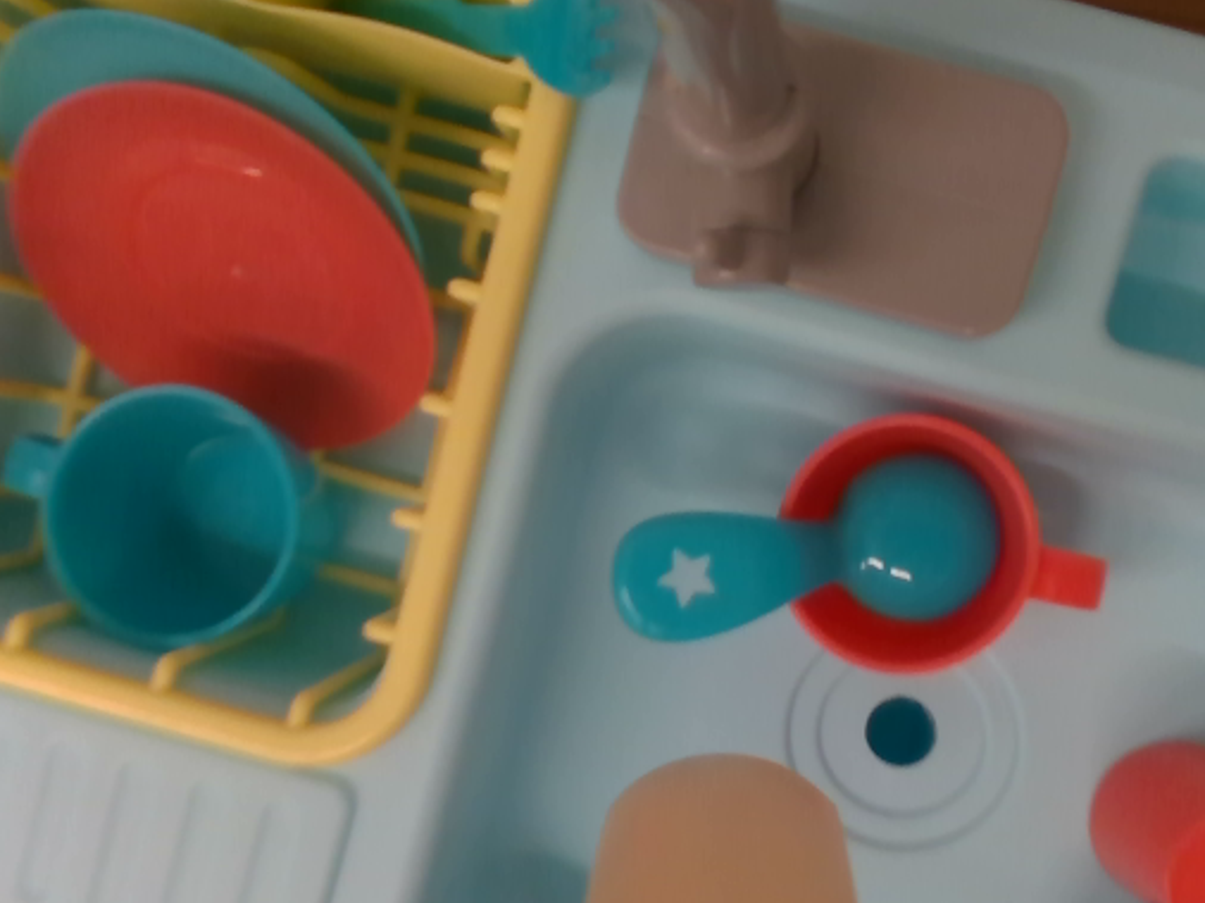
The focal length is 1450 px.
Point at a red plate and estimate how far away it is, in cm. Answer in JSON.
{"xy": [215, 258], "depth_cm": 34.0}
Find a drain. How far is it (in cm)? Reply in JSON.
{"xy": [901, 730], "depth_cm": 37.1}
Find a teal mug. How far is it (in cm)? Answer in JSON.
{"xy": [179, 520], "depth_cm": 36.9}
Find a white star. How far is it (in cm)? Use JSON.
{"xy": [679, 575], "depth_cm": 31.1}
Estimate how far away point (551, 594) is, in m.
0.357
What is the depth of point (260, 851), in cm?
32.1
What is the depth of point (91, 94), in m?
0.305
